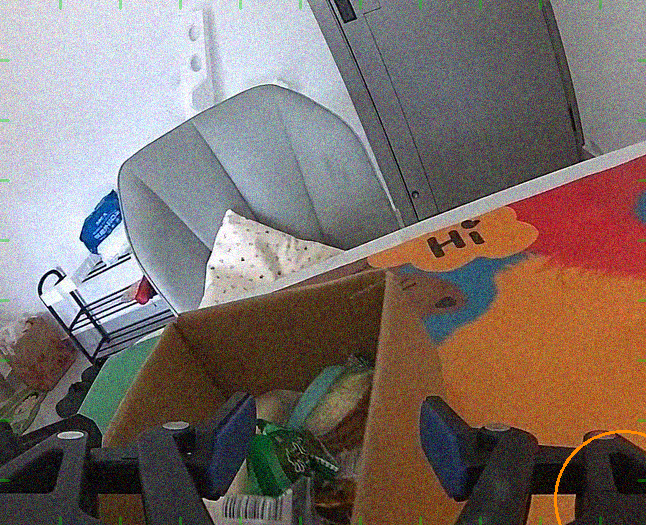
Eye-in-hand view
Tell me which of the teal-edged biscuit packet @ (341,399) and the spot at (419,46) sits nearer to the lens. the teal-edged biscuit packet @ (341,399)
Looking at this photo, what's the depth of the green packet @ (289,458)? 0.23m
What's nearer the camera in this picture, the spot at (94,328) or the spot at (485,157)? the spot at (485,157)
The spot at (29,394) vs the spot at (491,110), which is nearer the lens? the spot at (491,110)
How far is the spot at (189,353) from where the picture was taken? 0.32m
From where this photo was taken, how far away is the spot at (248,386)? 0.33m
